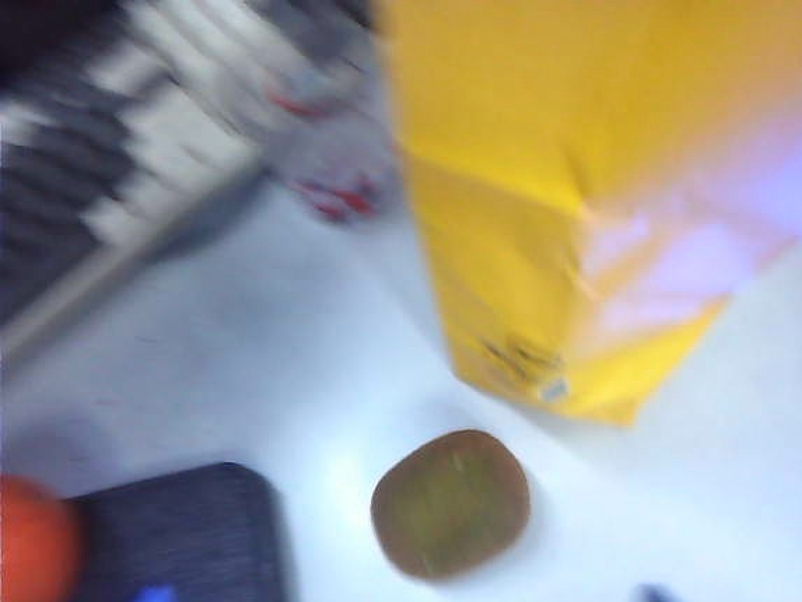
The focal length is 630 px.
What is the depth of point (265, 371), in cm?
36.3
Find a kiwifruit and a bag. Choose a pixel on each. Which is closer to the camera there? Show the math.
Kiwifruit: at (451, 506), depth ≈ 27.4 cm
Bag: at (602, 184), depth ≈ 13.1 cm
Comparison: 13.1 < 27.4
Closer to the camera: bag
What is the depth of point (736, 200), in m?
0.131
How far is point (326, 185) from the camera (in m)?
0.364
